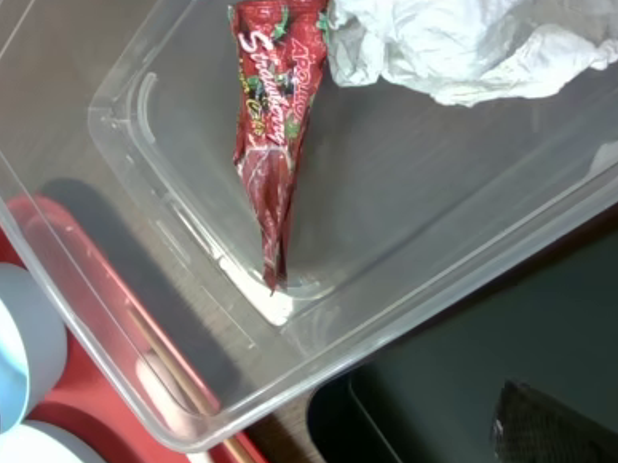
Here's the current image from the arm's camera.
Test item: indicate whether the tissue is located left or right of the gripper. -> right
Test item: indicate whether the red wrapper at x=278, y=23 is located left or right of the gripper. -> right
Along the gripper's pointing direction, would the red wrapper lie beyond a 0.1 m advance? -> yes
How far past the fingertips, in the pointing direction, is the tissue, in meters? Leave out the unit. -> 0.094
Camera frame question: should the TCP go up or down to point at the tissue? -> up
